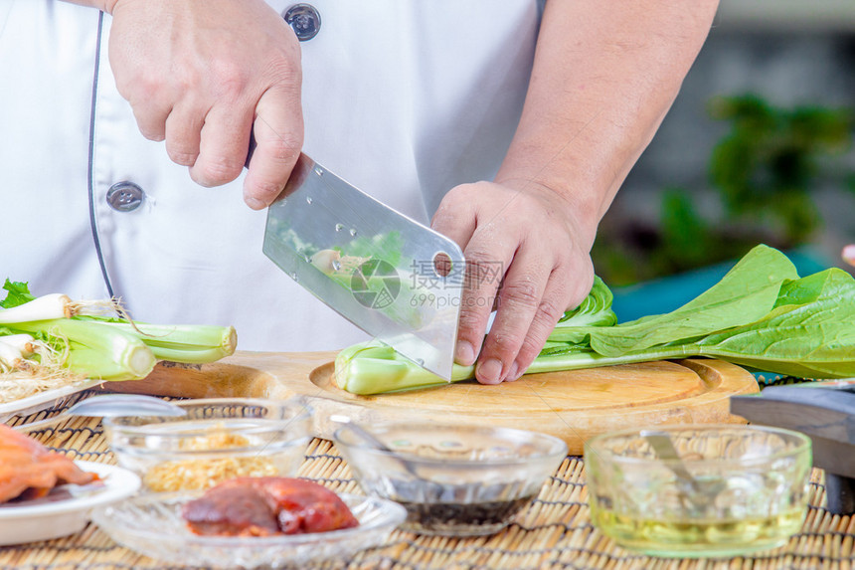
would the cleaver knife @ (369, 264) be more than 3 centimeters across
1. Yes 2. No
1
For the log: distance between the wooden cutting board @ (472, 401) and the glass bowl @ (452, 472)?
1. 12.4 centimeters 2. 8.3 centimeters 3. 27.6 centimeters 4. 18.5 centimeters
3
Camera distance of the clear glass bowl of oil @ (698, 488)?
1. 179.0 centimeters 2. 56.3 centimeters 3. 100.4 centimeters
2
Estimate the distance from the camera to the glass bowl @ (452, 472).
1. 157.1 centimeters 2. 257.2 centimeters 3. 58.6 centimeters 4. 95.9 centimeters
3
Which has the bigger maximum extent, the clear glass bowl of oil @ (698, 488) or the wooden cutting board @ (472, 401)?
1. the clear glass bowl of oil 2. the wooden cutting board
2
